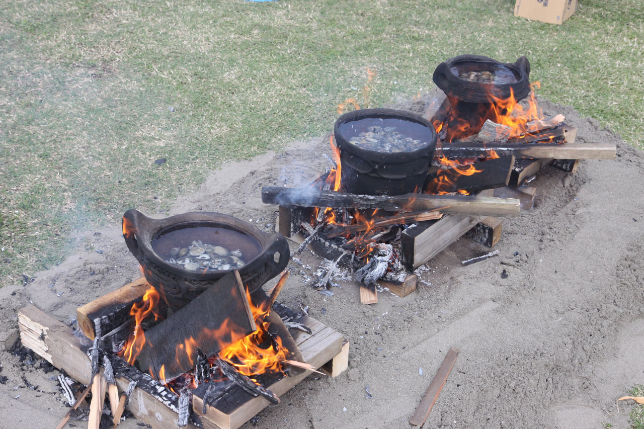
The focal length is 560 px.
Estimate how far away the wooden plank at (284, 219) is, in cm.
448.4
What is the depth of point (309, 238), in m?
4.359
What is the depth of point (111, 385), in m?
3.033
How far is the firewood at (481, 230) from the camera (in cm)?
462.9
